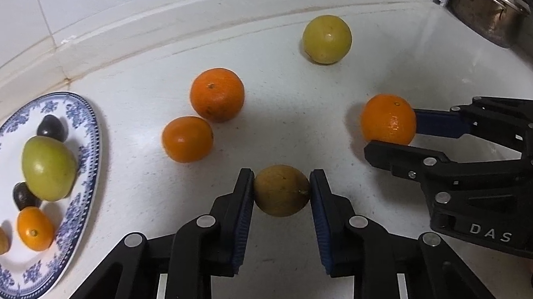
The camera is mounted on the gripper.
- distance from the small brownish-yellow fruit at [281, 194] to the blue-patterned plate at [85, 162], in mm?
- 151 millimeters.
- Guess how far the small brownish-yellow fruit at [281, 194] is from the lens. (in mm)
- 103 millimeters.
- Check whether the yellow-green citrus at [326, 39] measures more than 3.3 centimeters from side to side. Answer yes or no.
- Yes.
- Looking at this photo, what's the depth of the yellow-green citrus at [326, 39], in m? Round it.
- 0.22 meters.
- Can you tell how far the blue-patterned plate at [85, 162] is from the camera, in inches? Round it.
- 5 inches.
